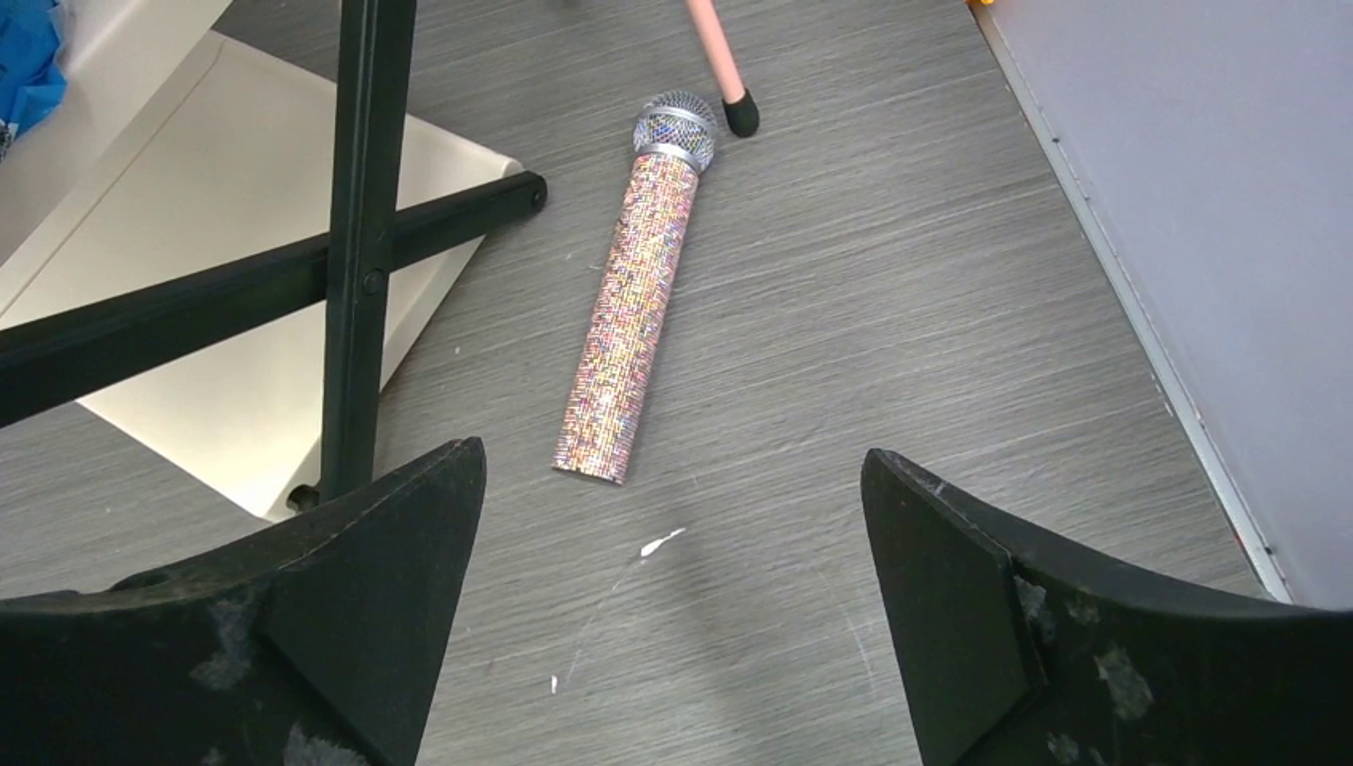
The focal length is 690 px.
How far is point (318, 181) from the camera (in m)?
0.421
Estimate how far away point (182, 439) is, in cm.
36.8
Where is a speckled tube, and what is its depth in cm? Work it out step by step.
Location: (674, 134)
Edges: (604, 276), (670, 292)
Size in pixels = sqrt((670 - 604)^2 + (292 - 276)^2) = 68 px
True size: about 3.7 cm
Depth = focal length * true size / size in pixels = 690 * 3.7 / 68 = 37.5 cm
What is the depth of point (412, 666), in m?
0.113
